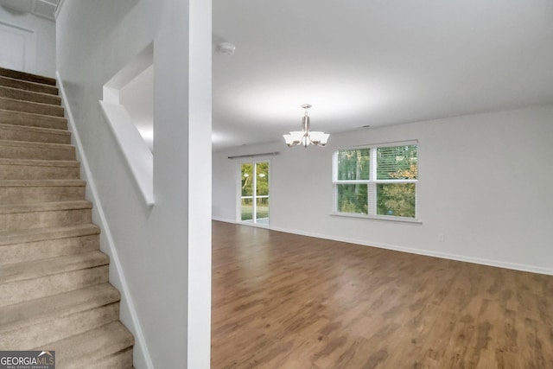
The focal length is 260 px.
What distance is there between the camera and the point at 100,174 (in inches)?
75.5

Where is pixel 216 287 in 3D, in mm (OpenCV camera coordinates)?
(-723, 1239, 3113)

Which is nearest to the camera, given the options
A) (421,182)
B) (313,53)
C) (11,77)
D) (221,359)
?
(221,359)

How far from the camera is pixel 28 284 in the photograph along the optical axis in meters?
1.42

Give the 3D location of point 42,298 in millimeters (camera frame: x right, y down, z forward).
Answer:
(-1308, 638, 1446)

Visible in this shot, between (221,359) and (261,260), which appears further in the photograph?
(261,260)

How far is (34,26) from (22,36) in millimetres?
280

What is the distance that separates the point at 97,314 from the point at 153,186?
83cm

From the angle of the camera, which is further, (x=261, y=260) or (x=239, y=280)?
(x=261, y=260)

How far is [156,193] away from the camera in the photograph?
1279 millimetres

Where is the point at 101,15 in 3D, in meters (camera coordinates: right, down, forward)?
(-1.37, -1.32, 2.02)

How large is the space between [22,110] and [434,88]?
4.47 meters

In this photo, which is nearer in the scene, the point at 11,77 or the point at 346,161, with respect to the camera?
the point at 11,77

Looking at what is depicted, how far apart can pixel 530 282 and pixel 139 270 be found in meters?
4.70

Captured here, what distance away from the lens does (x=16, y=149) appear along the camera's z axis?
2.10 m

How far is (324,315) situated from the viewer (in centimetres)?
247

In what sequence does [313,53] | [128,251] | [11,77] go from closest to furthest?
1. [128,251]
2. [313,53]
3. [11,77]

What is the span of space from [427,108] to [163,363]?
4.44 metres

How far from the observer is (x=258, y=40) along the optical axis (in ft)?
6.90

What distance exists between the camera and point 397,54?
2305mm

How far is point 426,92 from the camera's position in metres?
3.29

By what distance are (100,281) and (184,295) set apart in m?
0.95

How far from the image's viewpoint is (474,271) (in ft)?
12.6
